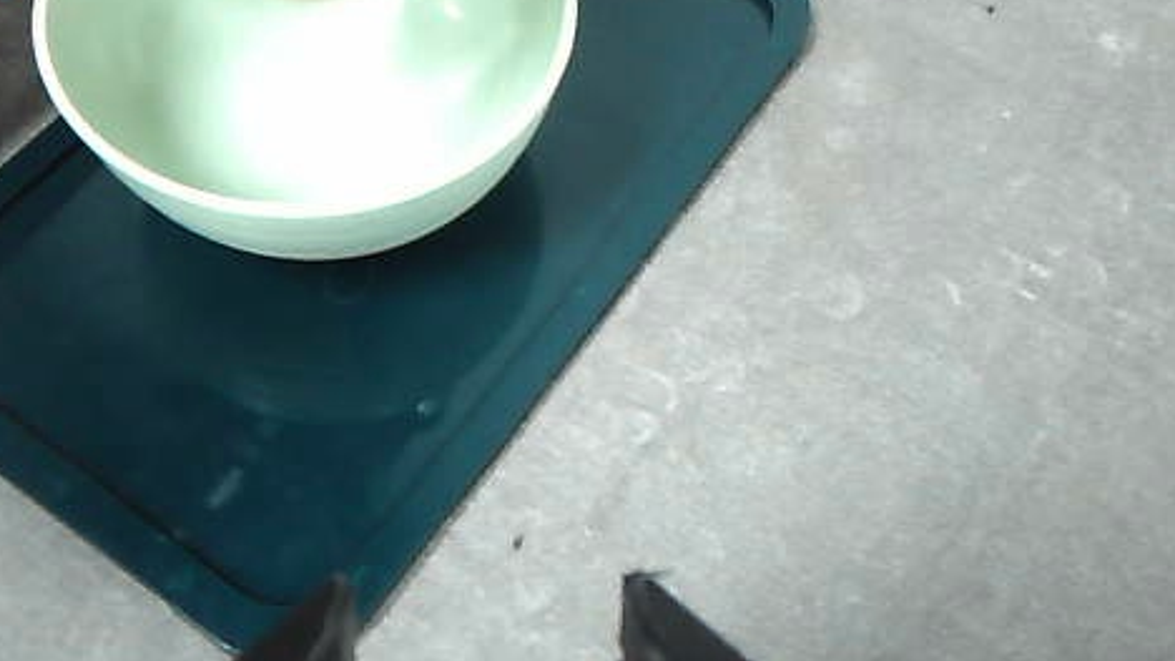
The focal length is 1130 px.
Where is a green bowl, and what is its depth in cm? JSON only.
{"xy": [295, 124], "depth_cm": 32.7}
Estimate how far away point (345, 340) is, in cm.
30.6
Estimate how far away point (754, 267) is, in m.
0.325
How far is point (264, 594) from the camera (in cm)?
27.3
